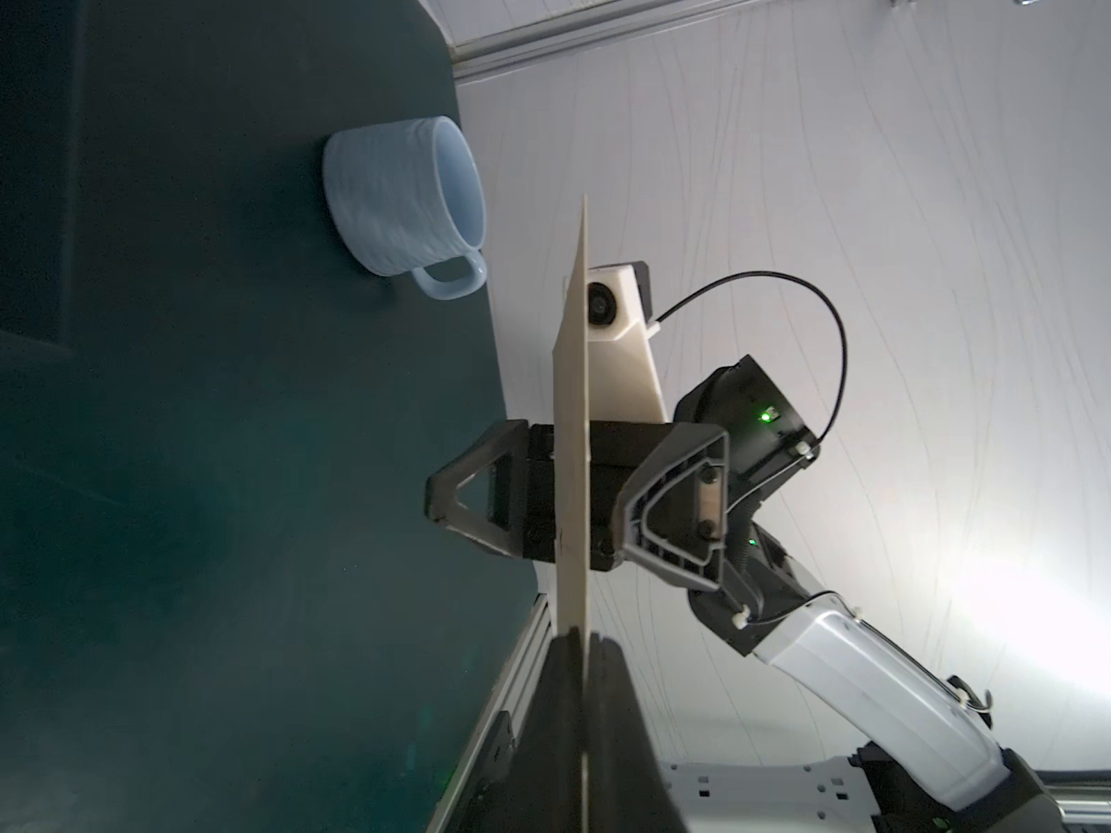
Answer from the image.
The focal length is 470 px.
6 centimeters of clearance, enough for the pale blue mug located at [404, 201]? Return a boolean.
False
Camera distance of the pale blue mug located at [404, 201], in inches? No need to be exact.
12 inches from the camera.
